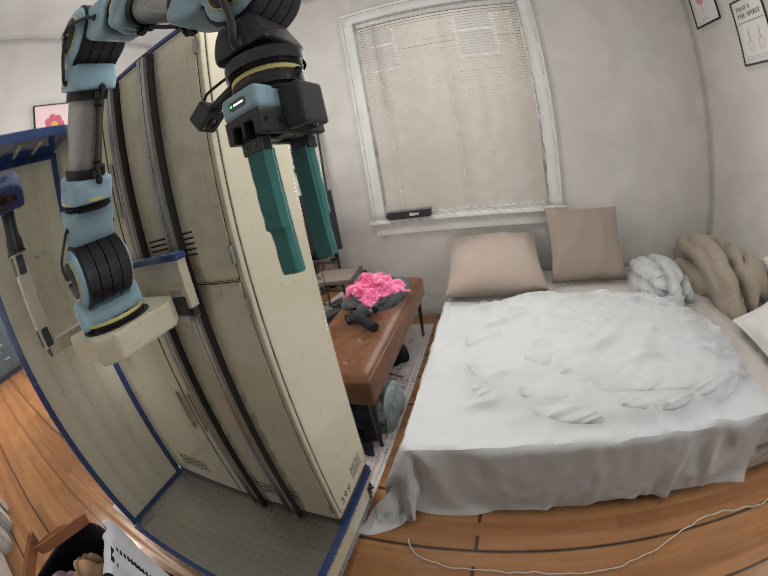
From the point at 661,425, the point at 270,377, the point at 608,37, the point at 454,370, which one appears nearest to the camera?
the point at 270,377

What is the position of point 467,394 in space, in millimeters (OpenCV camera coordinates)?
(291, 371, 1118)

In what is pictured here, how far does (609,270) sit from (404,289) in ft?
4.095

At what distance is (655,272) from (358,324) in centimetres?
161.0

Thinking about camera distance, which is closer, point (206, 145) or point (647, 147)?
point (206, 145)

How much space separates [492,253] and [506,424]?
1.152 meters

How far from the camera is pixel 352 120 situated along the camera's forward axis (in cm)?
213.1

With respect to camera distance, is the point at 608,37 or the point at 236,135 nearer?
the point at 236,135

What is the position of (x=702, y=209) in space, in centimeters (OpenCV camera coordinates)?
(227.0, -55.9, 160.9)

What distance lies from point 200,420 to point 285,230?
831mm

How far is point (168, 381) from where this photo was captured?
2.632ft

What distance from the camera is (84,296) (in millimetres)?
411

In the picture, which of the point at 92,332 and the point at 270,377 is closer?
the point at 92,332

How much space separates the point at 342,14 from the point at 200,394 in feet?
8.050

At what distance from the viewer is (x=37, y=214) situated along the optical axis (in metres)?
0.610

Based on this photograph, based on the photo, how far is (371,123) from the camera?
2.113 m

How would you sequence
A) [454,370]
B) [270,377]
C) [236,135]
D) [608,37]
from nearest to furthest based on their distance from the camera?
[236,135], [270,377], [454,370], [608,37]

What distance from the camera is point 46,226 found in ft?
2.117

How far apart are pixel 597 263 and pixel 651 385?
43.41 inches

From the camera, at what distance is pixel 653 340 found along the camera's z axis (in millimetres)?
985

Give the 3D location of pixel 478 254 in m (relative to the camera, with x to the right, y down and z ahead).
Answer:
(0.552, -0.196, 1.920)

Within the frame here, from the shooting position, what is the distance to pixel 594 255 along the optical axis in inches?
68.52

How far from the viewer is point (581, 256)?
5.802 ft
